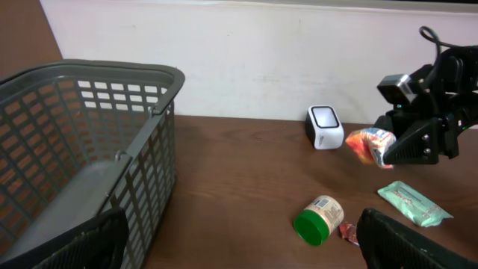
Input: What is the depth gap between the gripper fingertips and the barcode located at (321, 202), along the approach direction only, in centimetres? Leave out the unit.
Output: 30.6
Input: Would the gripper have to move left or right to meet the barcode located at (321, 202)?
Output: right
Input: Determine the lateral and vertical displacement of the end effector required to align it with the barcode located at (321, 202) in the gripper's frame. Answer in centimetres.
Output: right by 16.3 / down by 26.3
